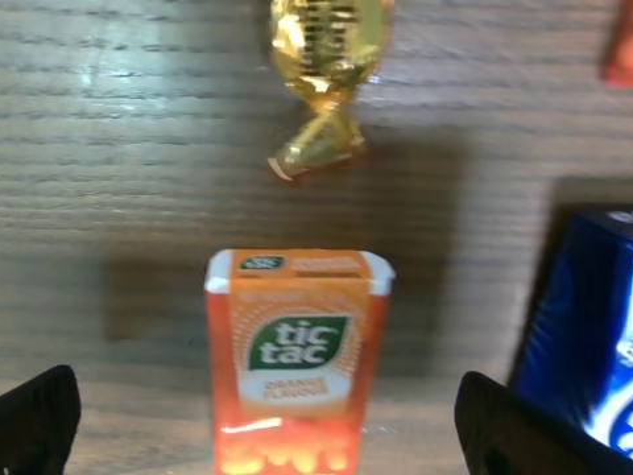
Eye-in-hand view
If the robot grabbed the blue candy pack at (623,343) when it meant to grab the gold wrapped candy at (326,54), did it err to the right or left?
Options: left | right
right
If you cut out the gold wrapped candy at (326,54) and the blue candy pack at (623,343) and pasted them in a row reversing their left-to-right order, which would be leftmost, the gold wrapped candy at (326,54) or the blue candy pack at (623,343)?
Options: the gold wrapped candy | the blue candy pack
the blue candy pack
